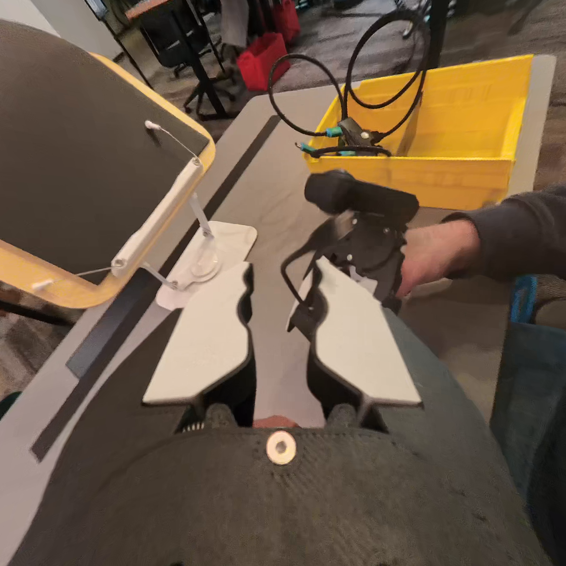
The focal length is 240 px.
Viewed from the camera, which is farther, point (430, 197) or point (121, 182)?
point (430, 197)

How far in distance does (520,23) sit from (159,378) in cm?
289.1

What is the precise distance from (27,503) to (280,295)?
1.749 feet

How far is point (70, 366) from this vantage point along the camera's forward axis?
502 millimetres

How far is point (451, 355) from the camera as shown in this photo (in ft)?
0.967

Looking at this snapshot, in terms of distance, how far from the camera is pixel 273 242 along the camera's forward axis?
479mm

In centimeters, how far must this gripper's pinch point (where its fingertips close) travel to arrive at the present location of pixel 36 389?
67.7

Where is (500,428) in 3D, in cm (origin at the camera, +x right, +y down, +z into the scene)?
(25.1, 16.8, 27.3)

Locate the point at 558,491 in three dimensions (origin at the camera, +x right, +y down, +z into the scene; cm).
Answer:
(24.7, 18.7, 21.3)

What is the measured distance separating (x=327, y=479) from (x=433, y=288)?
36.1cm

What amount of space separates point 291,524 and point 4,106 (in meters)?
0.526

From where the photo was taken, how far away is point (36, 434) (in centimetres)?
44.9

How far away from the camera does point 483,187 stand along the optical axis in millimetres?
324

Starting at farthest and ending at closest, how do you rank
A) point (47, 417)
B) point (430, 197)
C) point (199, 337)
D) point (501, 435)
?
point (47, 417), point (430, 197), point (501, 435), point (199, 337)

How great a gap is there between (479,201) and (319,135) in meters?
0.275

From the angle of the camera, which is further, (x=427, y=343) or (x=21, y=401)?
(x=21, y=401)

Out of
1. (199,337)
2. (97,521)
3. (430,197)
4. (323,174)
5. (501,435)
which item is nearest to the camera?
(97,521)

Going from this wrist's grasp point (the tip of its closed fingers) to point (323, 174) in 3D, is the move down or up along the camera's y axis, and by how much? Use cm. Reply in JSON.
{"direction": "up", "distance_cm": 7.3}

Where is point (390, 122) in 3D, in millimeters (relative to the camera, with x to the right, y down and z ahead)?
(219, -326, 484)

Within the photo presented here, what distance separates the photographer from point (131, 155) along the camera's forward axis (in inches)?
13.64

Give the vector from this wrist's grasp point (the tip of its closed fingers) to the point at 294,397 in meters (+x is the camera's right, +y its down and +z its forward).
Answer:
(0.016, 0.170, 0.188)

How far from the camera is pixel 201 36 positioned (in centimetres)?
221.1

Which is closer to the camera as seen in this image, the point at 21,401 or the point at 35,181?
the point at 35,181

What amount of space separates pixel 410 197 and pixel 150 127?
382mm

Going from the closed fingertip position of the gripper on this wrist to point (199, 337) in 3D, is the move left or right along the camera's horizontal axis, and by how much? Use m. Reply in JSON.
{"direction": "left", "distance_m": 0.028}

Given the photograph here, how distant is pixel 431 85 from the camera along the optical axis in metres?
0.411

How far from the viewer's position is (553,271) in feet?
0.877
